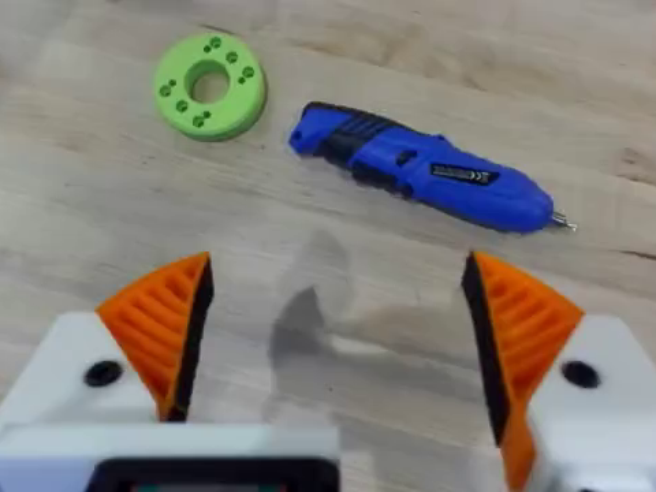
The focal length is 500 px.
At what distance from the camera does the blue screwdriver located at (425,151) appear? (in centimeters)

Approximately 36.7 cm.

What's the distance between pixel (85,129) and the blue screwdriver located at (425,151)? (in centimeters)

Approximately 28.5 cm.

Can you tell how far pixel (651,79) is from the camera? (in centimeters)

Approximately 41.9 cm.

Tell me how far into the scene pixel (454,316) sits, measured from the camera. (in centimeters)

Approximately 39.6 cm.

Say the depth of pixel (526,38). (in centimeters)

Approximately 42.6 cm.

